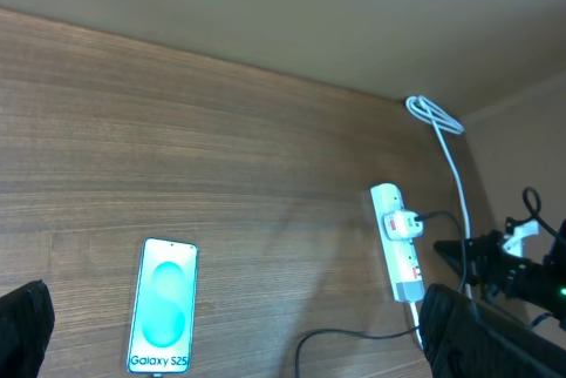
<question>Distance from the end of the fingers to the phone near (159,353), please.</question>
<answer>The gap is 37.4 cm.</answer>
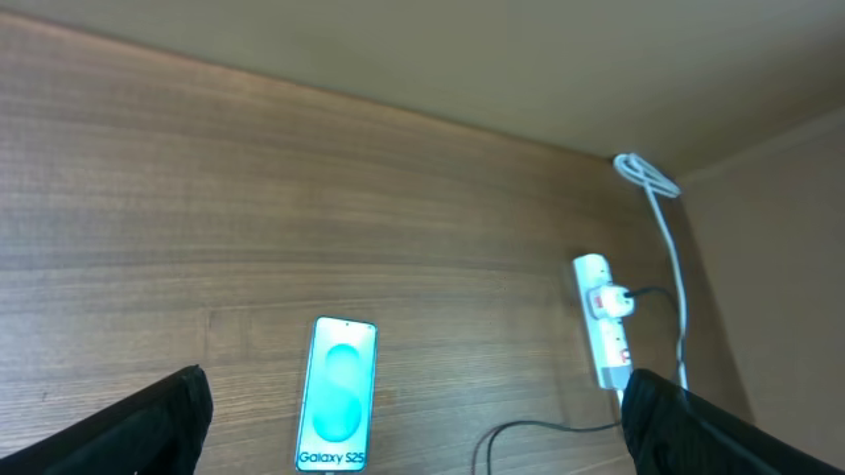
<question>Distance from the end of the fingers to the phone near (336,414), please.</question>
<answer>The gap is 36.4 cm.</answer>
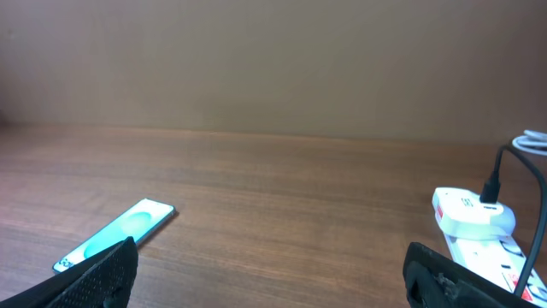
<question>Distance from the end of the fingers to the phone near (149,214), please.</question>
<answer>The gap is 35.6 cm.</answer>
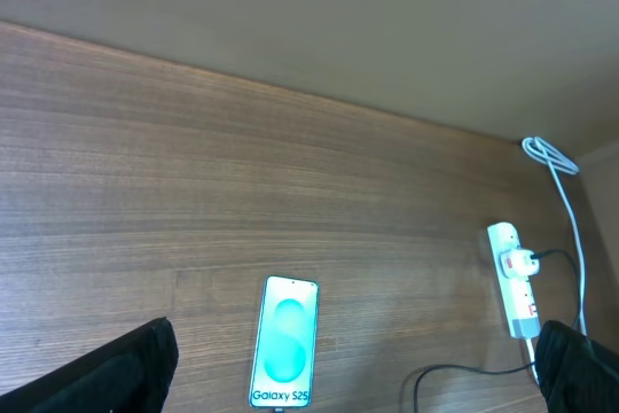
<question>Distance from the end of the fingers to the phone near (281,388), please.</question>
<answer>The gap is 37.4 cm.</answer>
